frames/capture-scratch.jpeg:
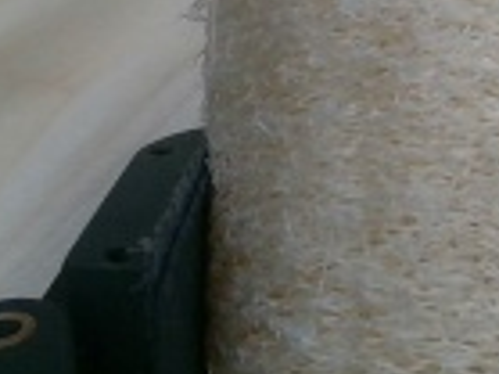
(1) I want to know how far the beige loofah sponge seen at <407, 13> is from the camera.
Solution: 6.4 centimetres.
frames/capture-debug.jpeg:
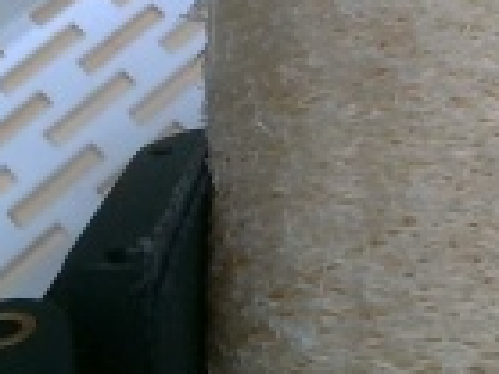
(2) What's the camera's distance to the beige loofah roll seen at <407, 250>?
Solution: 6.0 centimetres.
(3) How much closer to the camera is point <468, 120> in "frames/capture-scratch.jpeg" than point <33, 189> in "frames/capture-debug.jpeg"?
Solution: 10.3 centimetres.
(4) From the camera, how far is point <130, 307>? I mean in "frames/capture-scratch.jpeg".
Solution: 6.5 centimetres.
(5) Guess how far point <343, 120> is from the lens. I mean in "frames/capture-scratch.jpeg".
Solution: 6.4 centimetres.
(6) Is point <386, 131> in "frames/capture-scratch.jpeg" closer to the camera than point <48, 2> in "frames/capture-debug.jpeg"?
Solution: Yes.
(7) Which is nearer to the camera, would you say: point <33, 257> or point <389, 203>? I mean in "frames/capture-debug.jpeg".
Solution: Point <389, 203>.
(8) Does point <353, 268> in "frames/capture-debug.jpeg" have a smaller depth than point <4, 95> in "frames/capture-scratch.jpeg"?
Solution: Yes.
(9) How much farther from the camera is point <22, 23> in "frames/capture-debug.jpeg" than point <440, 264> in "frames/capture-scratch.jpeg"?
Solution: 12.1 centimetres.
